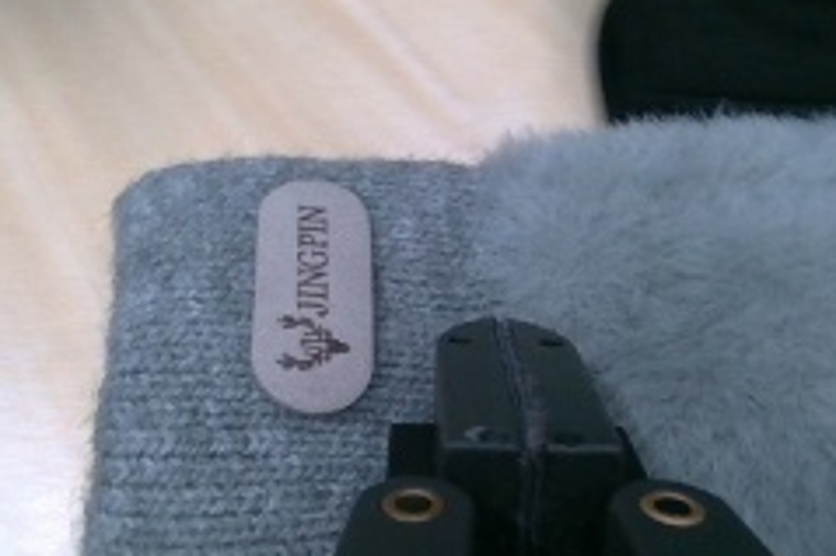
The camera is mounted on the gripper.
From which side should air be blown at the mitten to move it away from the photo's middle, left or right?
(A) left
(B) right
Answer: A
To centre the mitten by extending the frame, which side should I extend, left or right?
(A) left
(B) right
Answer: B
